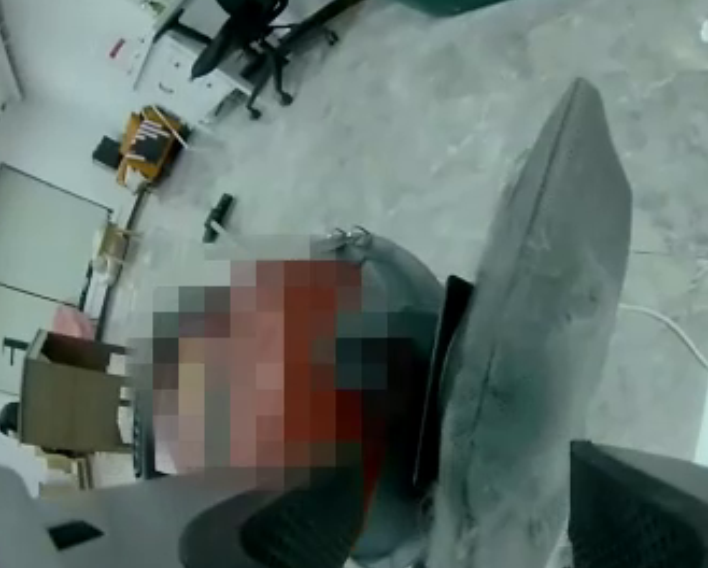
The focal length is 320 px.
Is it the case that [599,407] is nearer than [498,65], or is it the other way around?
[599,407]

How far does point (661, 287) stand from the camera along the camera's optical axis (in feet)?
1.081

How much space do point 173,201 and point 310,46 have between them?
198.4cm

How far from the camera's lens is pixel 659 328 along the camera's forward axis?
320 millimetres

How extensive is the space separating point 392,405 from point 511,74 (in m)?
0.835

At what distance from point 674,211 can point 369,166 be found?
761 millimetres

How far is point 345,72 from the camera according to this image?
1.265 m

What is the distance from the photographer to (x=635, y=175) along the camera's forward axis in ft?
1.280

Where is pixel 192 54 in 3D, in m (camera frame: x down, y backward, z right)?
(-1.330, -1.748, -1.040)

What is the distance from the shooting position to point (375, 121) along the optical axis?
97.2cm

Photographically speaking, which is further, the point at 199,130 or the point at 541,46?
the point at 199,130

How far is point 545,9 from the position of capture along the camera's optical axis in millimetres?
623

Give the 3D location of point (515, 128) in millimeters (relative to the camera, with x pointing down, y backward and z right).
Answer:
(-341, -595, 325)

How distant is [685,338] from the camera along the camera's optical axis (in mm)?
289

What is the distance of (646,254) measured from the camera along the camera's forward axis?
35.6cm

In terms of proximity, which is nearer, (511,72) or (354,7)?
(511,72)

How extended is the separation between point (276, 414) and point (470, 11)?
1231mm
